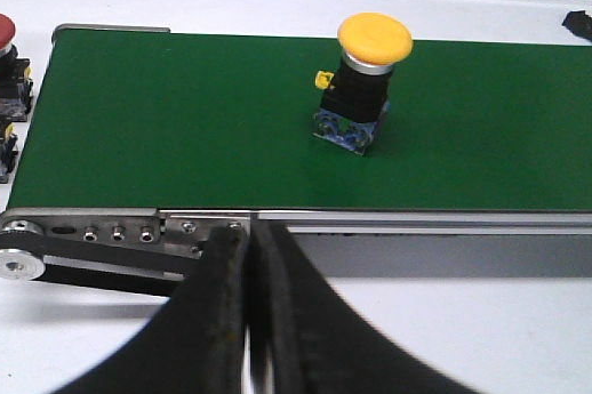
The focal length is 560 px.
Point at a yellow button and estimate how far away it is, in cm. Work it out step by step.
Position in the image: (377, 39)
Opposite edges: (338, 38), (412, 38)
Size in pixels = 412 − 338 = 74 px
Physical size ≈ 3.7 cm
Distance from the camera = focal length × physical size / size in pixels = 560 × 3.7 / 74 = 28.0 cm
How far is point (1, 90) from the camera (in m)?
0.390
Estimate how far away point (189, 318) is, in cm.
7.9
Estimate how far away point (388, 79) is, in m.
0.296
